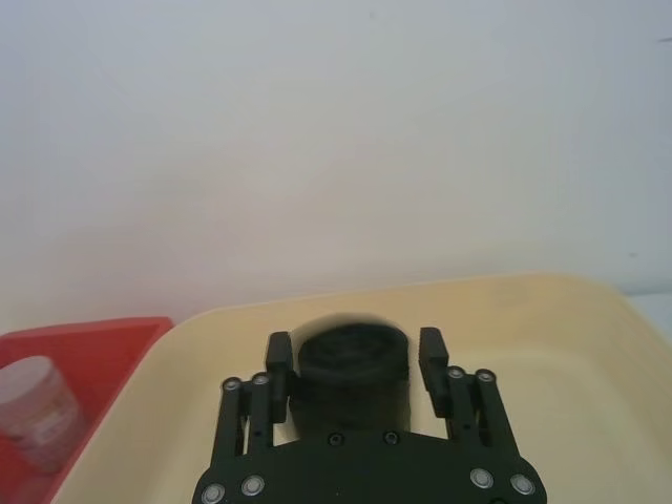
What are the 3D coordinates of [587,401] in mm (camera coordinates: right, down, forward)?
(188, 113, 309)

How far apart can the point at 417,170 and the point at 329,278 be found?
14.6 centimetres

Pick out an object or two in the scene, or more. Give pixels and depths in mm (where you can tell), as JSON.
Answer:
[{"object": "clear jar", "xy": [38, 415]}, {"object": "red bin", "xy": [99, 341], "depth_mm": 373}]

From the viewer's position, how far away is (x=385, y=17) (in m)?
0.316

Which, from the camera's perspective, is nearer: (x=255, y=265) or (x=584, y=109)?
(x=584, y=109)

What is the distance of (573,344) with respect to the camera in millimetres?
339

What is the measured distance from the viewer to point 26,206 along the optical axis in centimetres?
42.3

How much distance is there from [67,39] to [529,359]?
0.470 metres

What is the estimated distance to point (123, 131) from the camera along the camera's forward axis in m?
0.374

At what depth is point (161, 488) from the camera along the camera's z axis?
0.277 metres

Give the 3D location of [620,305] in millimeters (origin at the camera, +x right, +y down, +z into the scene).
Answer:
(219, 41, 317)

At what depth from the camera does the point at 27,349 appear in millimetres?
375

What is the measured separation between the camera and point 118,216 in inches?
16.49

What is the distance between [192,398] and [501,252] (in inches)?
12.68

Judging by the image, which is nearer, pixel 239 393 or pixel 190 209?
pixel 239 393

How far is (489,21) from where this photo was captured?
1.034 feet

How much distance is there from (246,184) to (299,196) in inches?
2.02

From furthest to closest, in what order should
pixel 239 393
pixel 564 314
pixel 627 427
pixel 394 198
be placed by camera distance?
pixel 394 198, pixel 564 314, pixel 627 427, pixel 239 393
